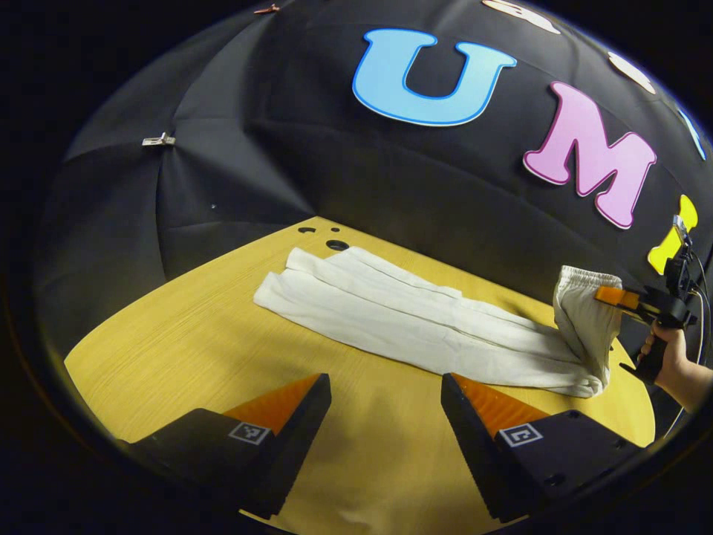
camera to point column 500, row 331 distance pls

364 millimetres

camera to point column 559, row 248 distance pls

420 millimetres

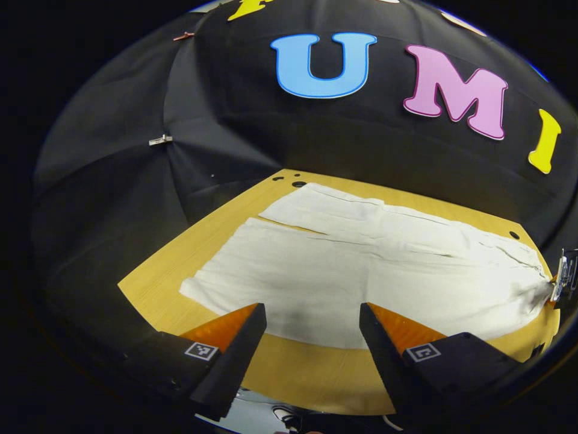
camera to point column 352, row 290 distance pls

301 millimetres

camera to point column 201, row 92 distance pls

648 millimetres

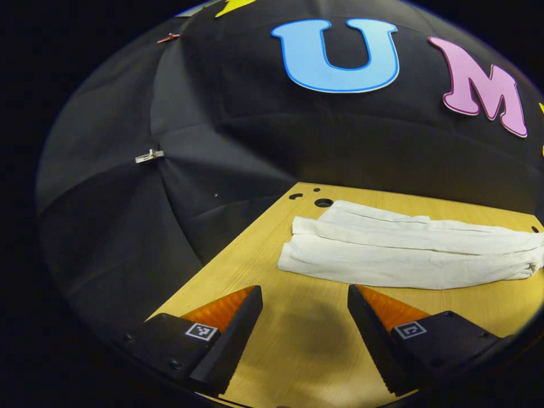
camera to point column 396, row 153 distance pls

420 millimetres

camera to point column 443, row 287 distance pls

160 millimetres

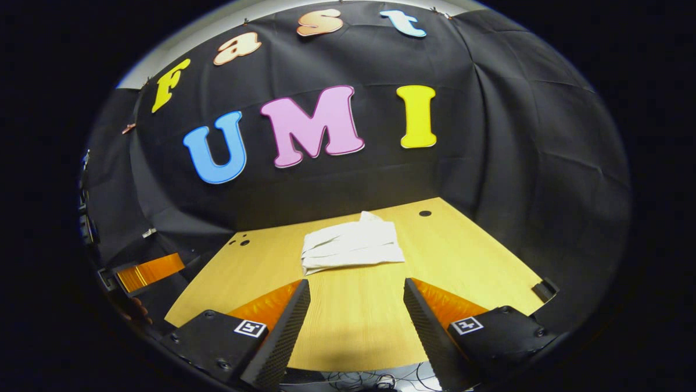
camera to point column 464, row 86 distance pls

592 millimetres

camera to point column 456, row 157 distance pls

749 millimetres

